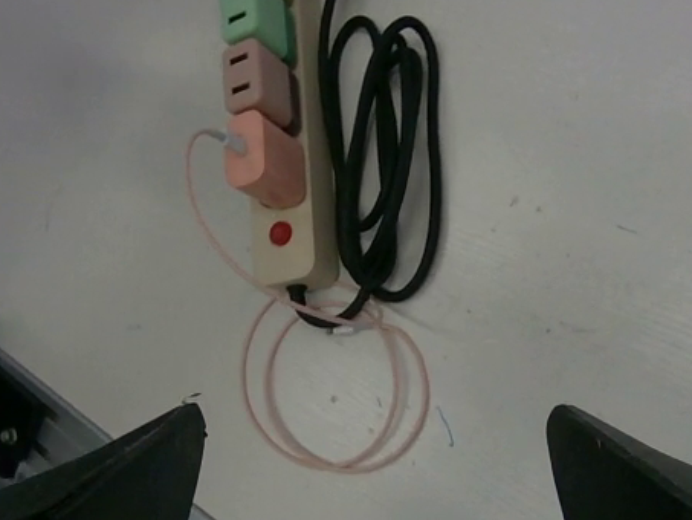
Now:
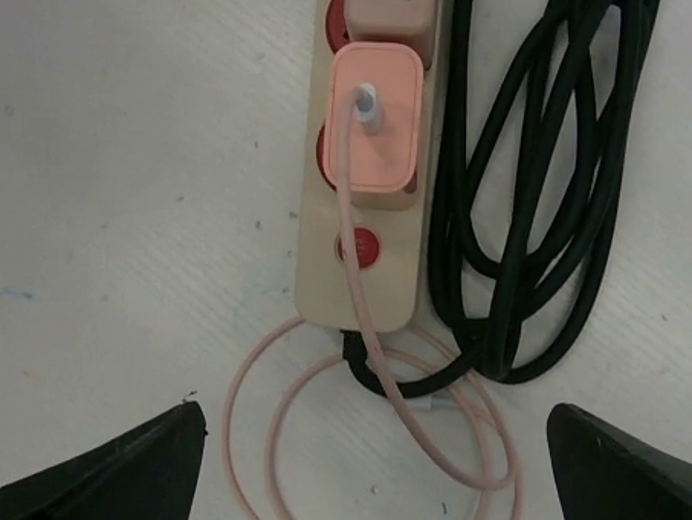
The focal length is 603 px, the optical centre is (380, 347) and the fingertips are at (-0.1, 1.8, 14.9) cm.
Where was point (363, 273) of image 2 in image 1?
[284, 249]
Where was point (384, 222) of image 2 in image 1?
[290, 215]
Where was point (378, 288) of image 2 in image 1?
[293, 254]
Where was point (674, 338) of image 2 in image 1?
[503, 241]
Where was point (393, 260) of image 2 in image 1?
[300, 236]
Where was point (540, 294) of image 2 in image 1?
[400, 239]
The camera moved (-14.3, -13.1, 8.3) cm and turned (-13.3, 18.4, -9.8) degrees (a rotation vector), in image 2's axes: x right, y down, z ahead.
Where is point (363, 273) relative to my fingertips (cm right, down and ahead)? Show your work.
Match in image 1: (284, 249)
Lens distortion: small
Corrected for the turn = (284, 249) rotated by (13.3, -18.4, 9.8) degrees = (87, 39)
Disparity in x = 87 - 363 = -276 px
Pixels from centre = 87 - 380 = -293 px
Depth = (focal length * move right - pixels from centre * move ahead) / disparity = (603 * (-14.3) - (-293) * 8.3) / (-276) = (-8622.9 - (-2431.9)) / (-276) = -6191 / (-276) = 22.4 cm
Right of the camera = (x - centre x) * depth / focal length = (363 - 380) * 22.4 / 603 = -0.6 cm
Down from the camera = (y - centre y) * depth / focal length = (273 - 347) * 22.4 / 603 = -2.7 cm
Offset = (right, down, depth) - fingertips = (-0.6, -2.7, 22.4) - (-0.1, 1.8, 14.9) = (-0.5, -4.5, 7.5) cm
Would the fingertips close on that exact spot? no
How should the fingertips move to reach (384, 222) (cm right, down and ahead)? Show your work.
Match in image 1: (290, 215)
Lens distortion: small
Corrected for the turn = (290, 215) rotated by (13.3, -18.4, 9.8) degrees = (99, -3)
Disparity in x = 99 - 384 = -285 px
Pixels from centre = 99 - 380 = -281 px
Depth = (focal length * move right - pixels from centre * move ahead) / disparity = (603 * (-14.3) - (-281) * 8.3) / (-285) = (-8622.9 - (-2332.3)) / (-285) = -6290.6 / (-285) = 22.1 cm
Right of the camera = (x - centre x) * depth / focal length = (384 - 380) * 22.1 / 603 = 0.1 cm
Down from the camera = (y - centre y) * depth / focal length = (222 - 347) * 22.1 / 603 = -4.6 cm
Offset = (right, down, depth) - fingertips = (0.1, -4.6, 22.1) - (-0.1, 1.8, 14.9) = (0.2, -6.4, 7.2) cm
Would the fingertips close on that exact spot? no
